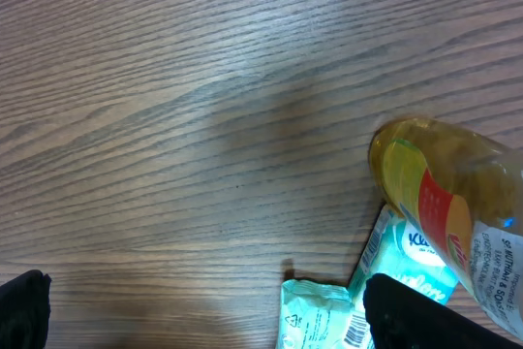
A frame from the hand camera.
> What's the left-right separation from the fingertips to the bottle at (448, 174), in m?
right: 0.087
> For the gripper to line up with the bottle at (448, 174), what vertical move in the tool frame is needed, in m?
up: 0.022
> In the picture from the camera on the wrist, what's the up/down difference between the white printed label at (499, 258) and the gripper's direction line, in m?
up: 0.013
> Compute the lateral displacement of the white printed label at (499, 258) from the center of the fingertips. In m, please.
right: 0.081
> What's the z-distance of the bottle at (448, 174) from the camera, in m? Digits only.
0.116
